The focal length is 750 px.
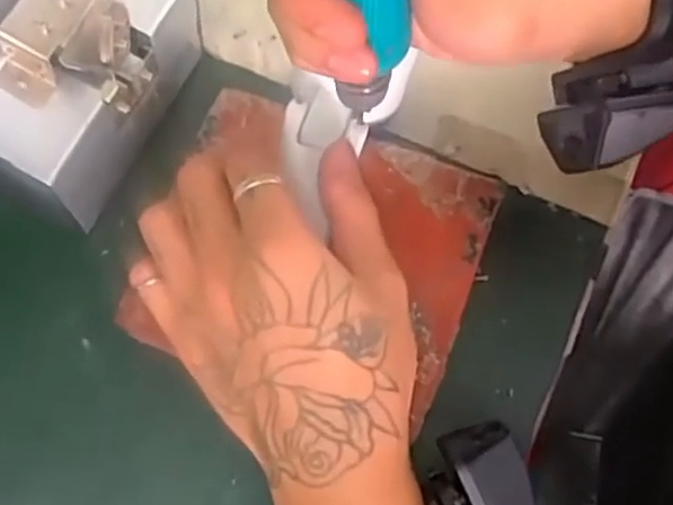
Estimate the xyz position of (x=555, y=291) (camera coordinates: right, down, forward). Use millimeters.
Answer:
(107, 18, 391)

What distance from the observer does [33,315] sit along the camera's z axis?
367mm

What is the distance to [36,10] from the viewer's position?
0.294m

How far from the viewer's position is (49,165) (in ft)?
1.002

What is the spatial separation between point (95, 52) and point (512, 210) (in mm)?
224

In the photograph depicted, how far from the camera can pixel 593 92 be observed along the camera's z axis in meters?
0.314

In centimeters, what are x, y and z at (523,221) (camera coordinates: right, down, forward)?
(9.4, -1.7, 40.0)

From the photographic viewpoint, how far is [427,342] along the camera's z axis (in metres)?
0.340

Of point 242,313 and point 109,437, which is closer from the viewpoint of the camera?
point 242,313

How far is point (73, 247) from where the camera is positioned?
0.380 metres

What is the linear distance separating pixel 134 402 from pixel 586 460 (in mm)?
300

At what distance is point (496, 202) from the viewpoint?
35.9 cm

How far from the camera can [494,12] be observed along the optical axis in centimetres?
23.3

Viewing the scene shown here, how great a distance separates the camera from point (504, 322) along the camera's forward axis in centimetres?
38.5

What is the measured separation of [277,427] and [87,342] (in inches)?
5.17

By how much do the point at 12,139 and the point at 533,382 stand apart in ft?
0.878

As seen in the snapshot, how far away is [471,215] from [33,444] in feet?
0.771

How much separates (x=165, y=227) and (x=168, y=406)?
0.103 meters

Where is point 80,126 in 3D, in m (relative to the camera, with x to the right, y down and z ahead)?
(-0.112, -0.055, 0.311)
